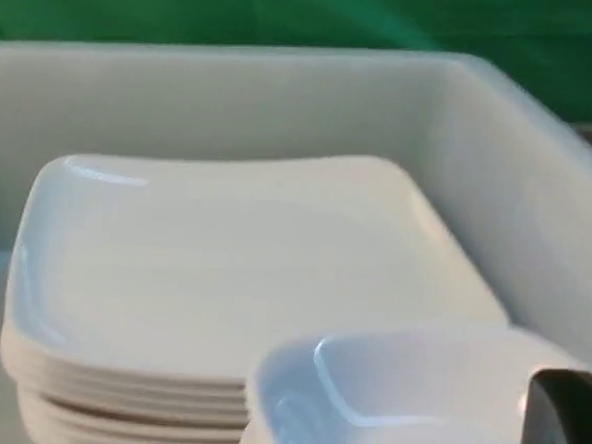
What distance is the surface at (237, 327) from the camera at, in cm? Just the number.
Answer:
44.8
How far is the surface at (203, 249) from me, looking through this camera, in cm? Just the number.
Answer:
51.3
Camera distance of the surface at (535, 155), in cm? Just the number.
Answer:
50.0
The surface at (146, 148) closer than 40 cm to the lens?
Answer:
No
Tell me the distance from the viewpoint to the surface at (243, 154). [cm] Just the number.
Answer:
62.6
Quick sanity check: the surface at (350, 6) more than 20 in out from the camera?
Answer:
Yes
